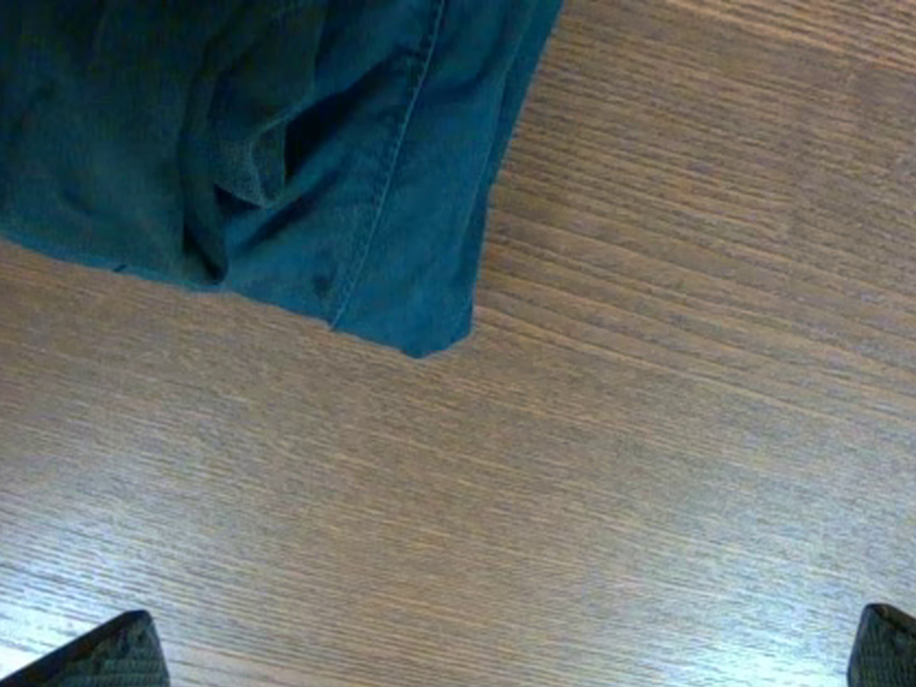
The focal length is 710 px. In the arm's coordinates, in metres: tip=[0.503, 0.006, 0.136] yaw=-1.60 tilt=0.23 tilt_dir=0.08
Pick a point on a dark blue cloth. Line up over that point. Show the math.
Dark blue cloth: at (141, 110)
Spot straight below the gripper: (522, 401)
Gap right in the image ≈ -0.079 m
Gap up in the image ≈ 0.078 m
Image right, in the arm's axes = (cos(yaw), sin(yaw)) = (cos(-1.60), sin(-1.60)) = (-0.029, -1.000)
Image up, in the arm's axes = (-sin(yaw), cos(yaw)) = (1.000, -0.029)
Move = gap right × image right + gap up × image up = -0.079 × (-0.029, -1.000) + 0.078 × (1.000, -0.029) = (0.080, 0.077) m
New position = tip + move = (0.503, 0.006) + (0.080, 0.077) = (0.583, 0.083) m
Distance to move = √(0.080² + 0.077²) = 0.111 m
Lined up before the move (within 0.02 m)? 0.111 ≥ 0.02, so no
